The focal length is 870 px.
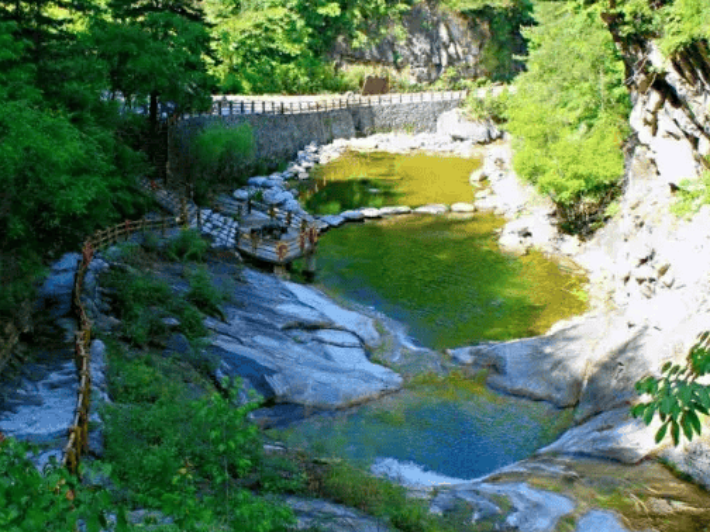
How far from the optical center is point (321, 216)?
3518 cm

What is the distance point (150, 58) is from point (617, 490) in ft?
65.2

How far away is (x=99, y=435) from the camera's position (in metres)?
11.9

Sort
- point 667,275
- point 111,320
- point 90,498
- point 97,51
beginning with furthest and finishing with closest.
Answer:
point 97,51
point 667,275
point 111,320
point 90,498

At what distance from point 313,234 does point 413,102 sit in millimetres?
28436

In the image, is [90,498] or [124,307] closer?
[90,498]

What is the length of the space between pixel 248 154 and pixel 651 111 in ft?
60.7

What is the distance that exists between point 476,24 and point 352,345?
48.3 m

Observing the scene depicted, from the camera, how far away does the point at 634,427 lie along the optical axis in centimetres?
1658

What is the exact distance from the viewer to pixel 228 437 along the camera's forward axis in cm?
942

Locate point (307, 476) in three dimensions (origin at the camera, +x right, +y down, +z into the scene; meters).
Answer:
(-0.70, 3.06, 12.68)

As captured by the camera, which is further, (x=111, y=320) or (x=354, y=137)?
(x=354, y=137)

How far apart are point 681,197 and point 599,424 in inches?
254

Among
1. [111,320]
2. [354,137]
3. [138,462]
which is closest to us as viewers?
[138,462]

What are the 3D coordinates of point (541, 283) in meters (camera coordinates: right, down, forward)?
(5.69, 0.54, 27.33)

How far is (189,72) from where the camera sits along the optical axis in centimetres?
3007

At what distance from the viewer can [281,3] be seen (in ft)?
164

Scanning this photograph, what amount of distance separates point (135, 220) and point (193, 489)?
20.4 m

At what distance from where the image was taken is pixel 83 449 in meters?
11.1

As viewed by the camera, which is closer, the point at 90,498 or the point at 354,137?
the point at 90,498

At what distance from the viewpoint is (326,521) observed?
35.9 feet

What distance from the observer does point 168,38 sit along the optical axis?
2949cm

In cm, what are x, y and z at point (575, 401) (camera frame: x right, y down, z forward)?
(469, 291, 1916)
